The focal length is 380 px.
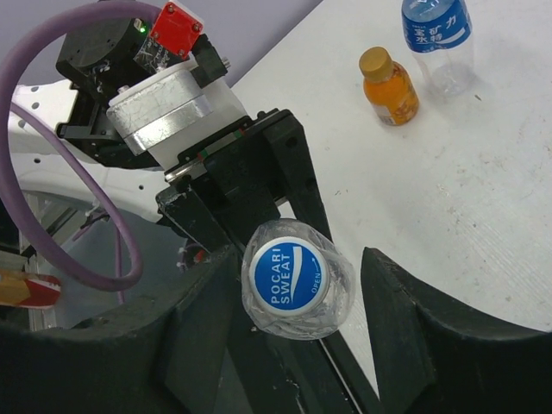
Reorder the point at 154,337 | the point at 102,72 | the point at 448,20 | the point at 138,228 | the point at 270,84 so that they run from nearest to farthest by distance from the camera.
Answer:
1. the point at 154,337
2. the point at 102,72
3. the point at 448,20
4. the point at 270,84
5. the point at 138,228

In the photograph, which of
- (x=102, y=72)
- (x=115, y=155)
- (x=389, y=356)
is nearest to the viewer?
(x=389, y=356)

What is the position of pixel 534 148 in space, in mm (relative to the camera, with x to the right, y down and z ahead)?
(322, -73, 439)

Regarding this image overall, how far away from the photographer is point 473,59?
0.478m

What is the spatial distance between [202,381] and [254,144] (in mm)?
151

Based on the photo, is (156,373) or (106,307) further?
(106,307)

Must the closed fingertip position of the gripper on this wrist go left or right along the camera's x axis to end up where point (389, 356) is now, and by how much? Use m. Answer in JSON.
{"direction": "right", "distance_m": 0.022}

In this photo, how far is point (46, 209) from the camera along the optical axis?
3.345 ft

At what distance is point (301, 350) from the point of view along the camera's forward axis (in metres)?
0.521

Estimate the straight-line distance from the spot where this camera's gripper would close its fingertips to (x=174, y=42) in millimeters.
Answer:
114

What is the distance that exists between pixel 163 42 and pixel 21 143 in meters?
0.273

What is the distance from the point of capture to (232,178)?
0.239 meters

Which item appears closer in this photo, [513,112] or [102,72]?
[102,72]

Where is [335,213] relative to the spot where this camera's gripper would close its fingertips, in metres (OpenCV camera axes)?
(0.081, -0.008, 0.413)

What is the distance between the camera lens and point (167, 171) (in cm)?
23.2

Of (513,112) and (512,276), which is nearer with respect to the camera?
(512,276)

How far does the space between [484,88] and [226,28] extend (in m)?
0.473

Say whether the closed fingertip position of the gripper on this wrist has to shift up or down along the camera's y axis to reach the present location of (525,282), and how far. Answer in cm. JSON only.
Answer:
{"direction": "down", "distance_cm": 6.8}

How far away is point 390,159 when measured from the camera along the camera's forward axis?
0.542m

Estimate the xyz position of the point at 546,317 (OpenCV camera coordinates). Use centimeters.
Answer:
(29.2, 12.0, 37.9)

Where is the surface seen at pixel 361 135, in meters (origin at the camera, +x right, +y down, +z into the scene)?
(0.136, -0.112, 0.581)

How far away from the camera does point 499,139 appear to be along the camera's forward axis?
46.5 cm

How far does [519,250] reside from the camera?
0.413 m

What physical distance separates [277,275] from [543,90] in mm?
503

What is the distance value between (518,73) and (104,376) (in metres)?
0.589

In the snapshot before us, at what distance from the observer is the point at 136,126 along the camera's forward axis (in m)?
0.175

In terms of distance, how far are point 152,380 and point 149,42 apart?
0.215 metres
